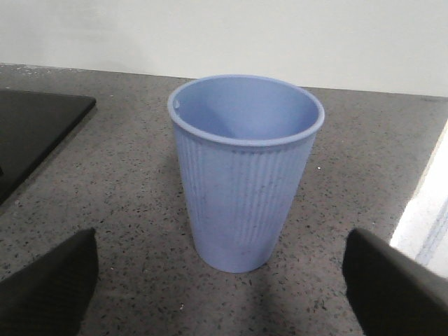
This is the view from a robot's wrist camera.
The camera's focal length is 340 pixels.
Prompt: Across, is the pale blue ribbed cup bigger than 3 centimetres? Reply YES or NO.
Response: YES.

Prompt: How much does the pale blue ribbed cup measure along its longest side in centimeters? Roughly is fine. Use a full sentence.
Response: The estimated length of the pale blue ribbed cup is 11 centimetres.

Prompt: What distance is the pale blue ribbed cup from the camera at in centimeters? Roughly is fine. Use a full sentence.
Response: The scene depth at the pale blue ribbed cup is 22 centimetres.

